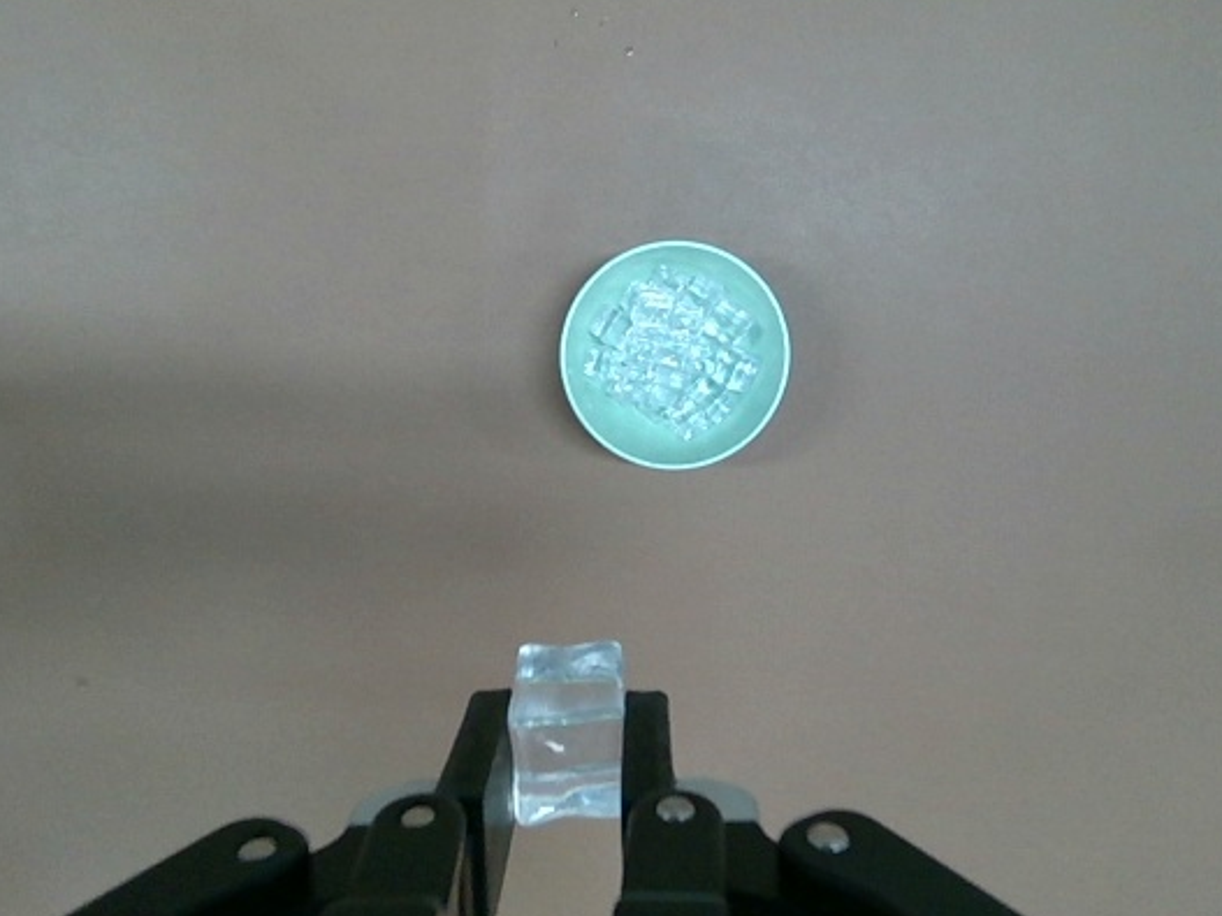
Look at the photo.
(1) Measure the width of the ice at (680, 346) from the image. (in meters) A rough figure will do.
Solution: 0.10 m
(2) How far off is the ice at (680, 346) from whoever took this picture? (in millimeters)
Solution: 555 mm
